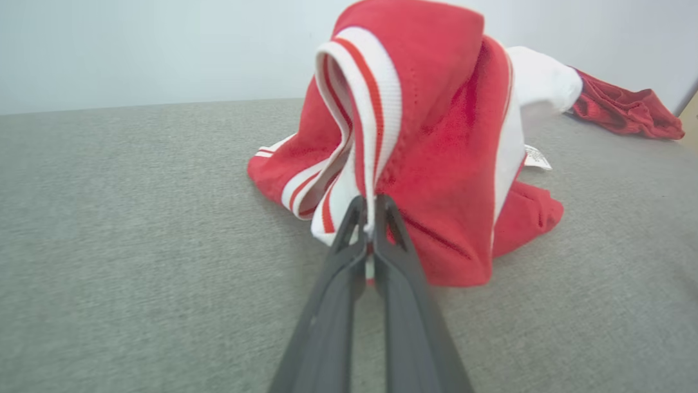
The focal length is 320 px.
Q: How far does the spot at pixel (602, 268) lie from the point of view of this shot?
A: 7.5in.
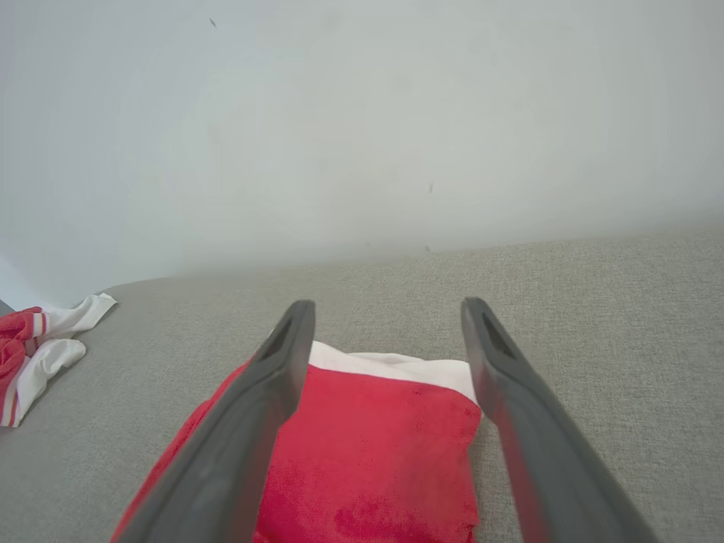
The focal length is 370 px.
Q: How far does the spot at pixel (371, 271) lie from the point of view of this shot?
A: 15.1in.
